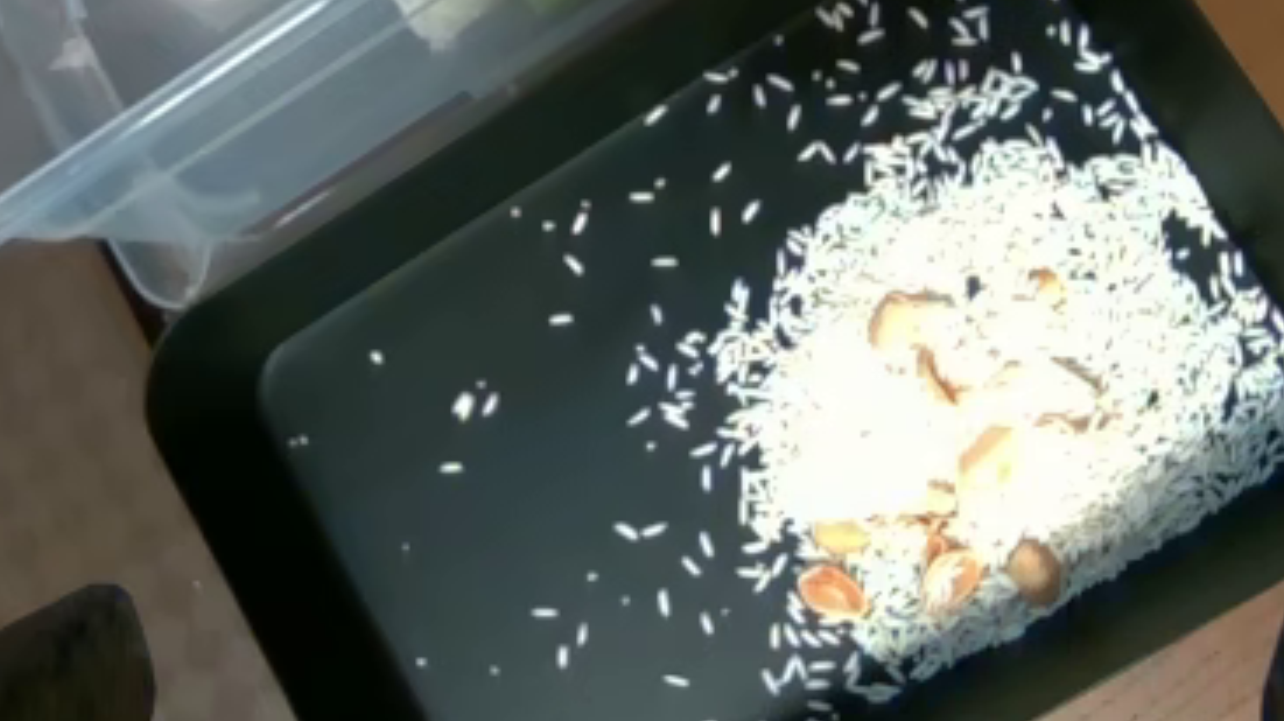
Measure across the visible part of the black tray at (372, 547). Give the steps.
Physical size ≈ 28.2 cm
Edge pixels: (290, 698), (1265, 113)
Size in the image = √((1265 − 290)² + (698 − 113)²) = 1137 px
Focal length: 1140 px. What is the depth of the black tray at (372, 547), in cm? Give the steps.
Depth = focal length × physical size ÷ size in the image = 1140 × 28.2 ÷ 1137 = 28.3 cm
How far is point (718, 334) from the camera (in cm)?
30.6
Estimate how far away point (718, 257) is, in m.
0.308
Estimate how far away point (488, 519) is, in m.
0.310
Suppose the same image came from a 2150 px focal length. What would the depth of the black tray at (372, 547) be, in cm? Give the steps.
Depth = focal length × physical size ÷ size in the image = 2150 × 28.2 ÷ 1137 = 53.3 cm
